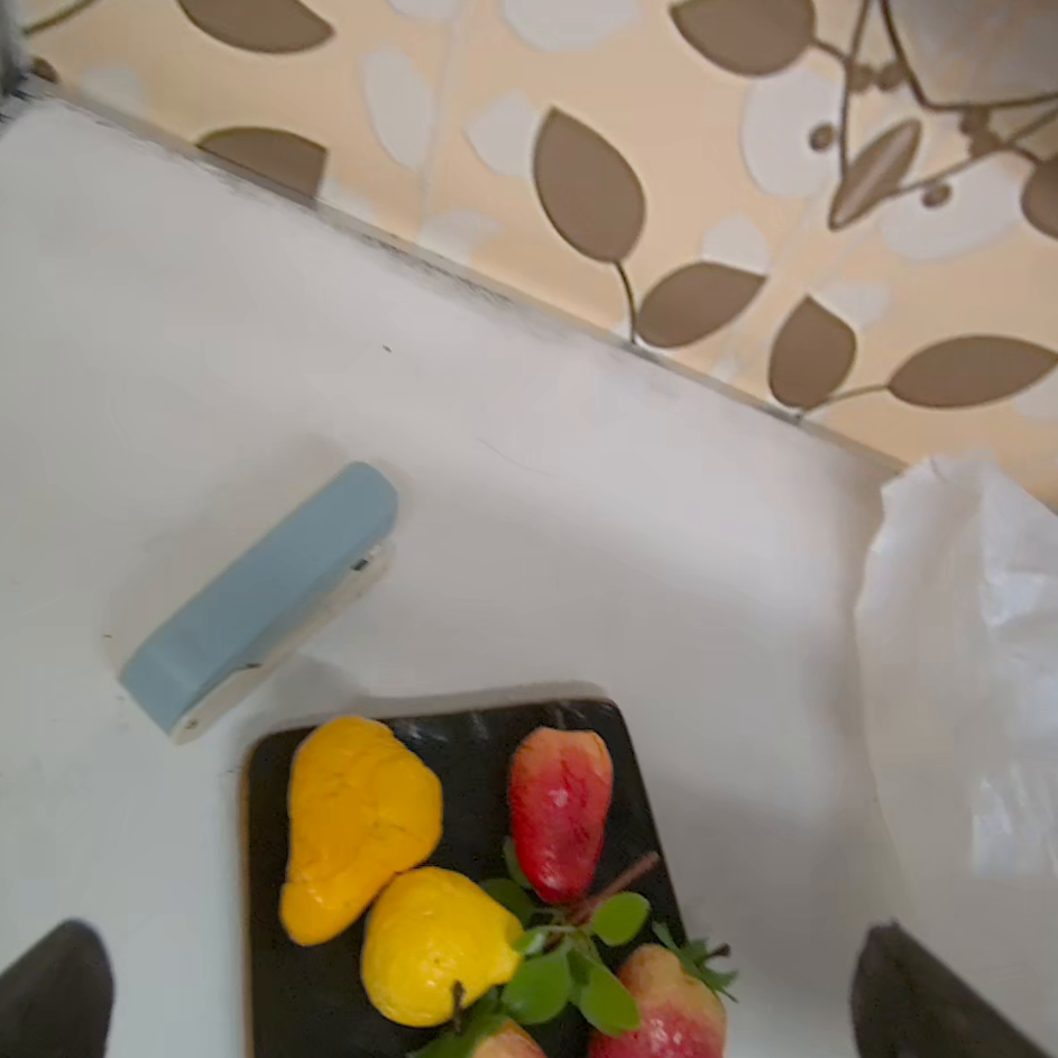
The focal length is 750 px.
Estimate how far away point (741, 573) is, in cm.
52.0
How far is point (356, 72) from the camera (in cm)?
51.3
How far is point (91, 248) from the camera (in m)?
0.48
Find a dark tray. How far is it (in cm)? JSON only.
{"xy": [325, 1054], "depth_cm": 29.9}
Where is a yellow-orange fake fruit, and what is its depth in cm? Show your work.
Position in the image: (364, 796)
Endpoints: (290, 828), (437, 839)
Size in pixels = √((437 - 290)² + (839 - 828)²) = 147 px
Real size ≈ 6.0 cm
Distance from the camera = focal length × real size / size in pixels = 750 × 6.0 / 147 = 30.6 cm
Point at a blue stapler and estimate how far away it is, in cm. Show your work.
Position in the image: (319, 558)
Endpoints: (145, 710), (396, 492)
Size in pixels = √((396 - 145)² + (710 - 492)²) = 332 px
Real size ≈ 14.6 cm
Distance from the camera = focal length × real size / size in pixels = 750 × 14.6 / 332 = 33.0 cm
